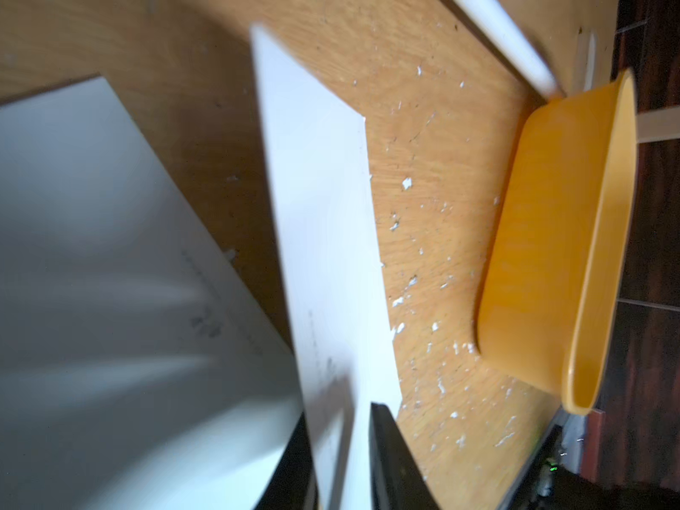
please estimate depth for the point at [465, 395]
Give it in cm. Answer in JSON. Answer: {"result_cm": 23.1}
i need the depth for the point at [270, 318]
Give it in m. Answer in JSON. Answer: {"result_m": 0.110}
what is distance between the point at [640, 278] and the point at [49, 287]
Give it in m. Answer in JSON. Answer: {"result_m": 0.749}
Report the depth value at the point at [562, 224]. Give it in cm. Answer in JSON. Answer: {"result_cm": 19.7}
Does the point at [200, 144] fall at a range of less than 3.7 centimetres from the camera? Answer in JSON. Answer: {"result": false}
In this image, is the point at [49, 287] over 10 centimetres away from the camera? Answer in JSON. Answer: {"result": false}
